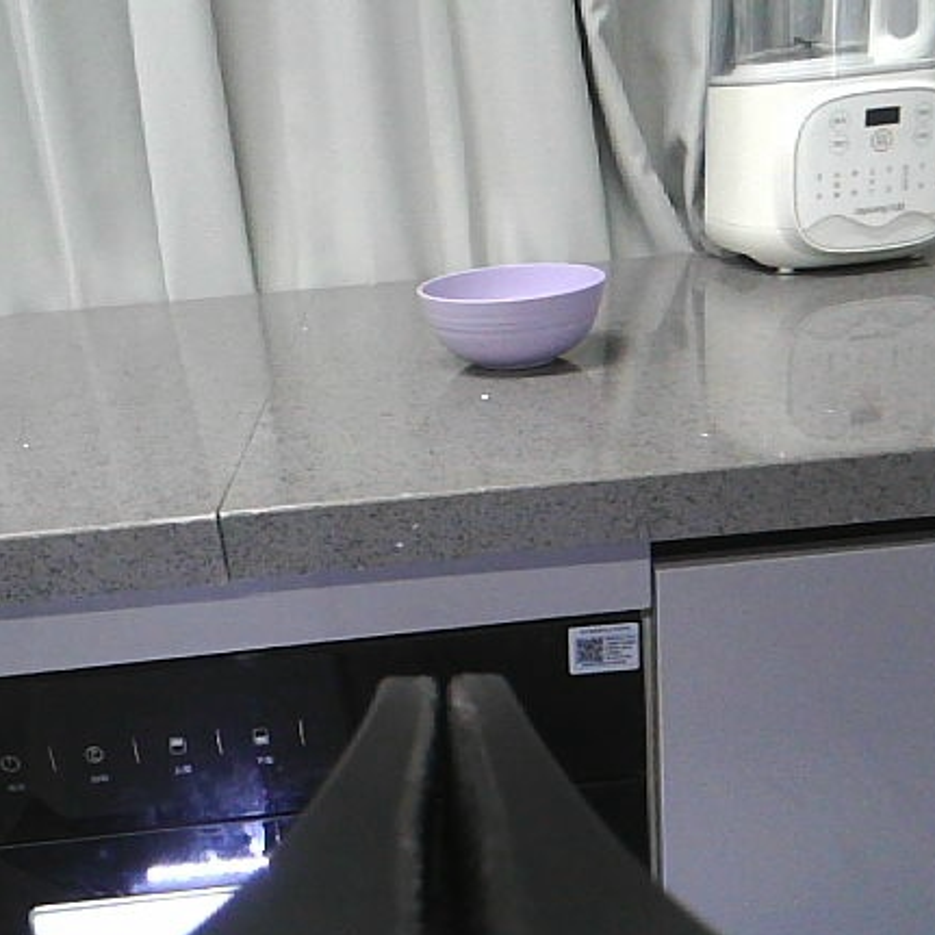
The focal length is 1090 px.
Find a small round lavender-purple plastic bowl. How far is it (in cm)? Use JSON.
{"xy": [513, 315], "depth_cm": 72.3}
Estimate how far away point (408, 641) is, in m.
0.612
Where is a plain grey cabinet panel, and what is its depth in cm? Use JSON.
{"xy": [903, 740], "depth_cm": 64.3}
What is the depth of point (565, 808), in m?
0.091
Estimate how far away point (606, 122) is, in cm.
113.3
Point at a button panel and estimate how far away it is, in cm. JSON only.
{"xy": [831, 131], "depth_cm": 92.3}
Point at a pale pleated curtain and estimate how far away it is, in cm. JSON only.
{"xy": [189, 131], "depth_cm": 110.2}
